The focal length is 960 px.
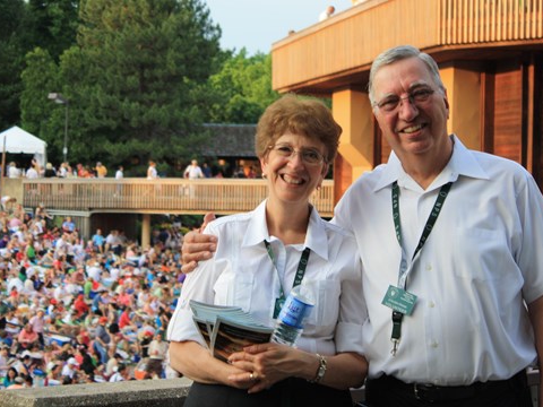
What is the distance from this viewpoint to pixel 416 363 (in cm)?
313

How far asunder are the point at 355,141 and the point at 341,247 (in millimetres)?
16190

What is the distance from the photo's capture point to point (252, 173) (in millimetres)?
49524

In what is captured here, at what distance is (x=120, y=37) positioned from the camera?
154ft

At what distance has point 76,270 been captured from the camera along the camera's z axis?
83.6 feet

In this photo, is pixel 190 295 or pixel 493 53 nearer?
pixel 190 295

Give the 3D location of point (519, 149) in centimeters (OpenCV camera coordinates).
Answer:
(392, -85, 1533)

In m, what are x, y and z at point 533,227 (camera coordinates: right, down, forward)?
(0.85, 0.08, 3.13)

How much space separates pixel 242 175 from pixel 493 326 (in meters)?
48.8

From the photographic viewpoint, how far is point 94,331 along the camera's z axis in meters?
18.7

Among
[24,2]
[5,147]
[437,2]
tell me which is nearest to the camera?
[437,2]

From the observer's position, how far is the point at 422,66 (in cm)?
321

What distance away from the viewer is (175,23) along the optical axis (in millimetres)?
47039

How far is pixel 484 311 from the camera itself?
3.08 metres

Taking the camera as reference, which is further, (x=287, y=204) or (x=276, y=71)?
(x=276, y=71)

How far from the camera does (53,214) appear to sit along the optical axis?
3730 cm

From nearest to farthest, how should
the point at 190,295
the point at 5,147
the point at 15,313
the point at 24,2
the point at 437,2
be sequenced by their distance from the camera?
the point at 190,295
the point at 437,2
the point at 15,313
the point at 5,147
the point at 24,2

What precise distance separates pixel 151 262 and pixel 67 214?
766 cm

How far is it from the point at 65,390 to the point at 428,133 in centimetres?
171

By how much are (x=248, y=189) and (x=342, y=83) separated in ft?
53.2

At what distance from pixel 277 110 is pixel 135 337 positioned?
51.6ft

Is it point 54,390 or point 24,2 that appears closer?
point 54,390

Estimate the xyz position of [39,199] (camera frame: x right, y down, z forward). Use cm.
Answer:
(-892, -15, 3666)
